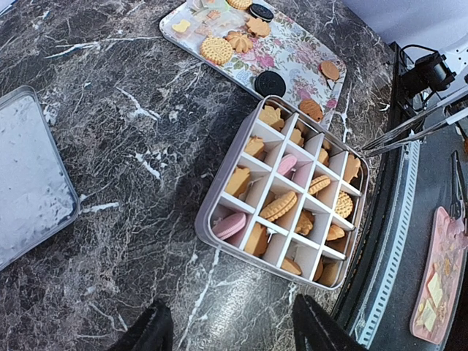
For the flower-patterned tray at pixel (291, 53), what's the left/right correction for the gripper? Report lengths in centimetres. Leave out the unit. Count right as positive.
+10.5

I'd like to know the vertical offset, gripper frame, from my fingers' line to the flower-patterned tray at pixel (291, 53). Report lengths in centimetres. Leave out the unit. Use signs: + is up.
+12.4

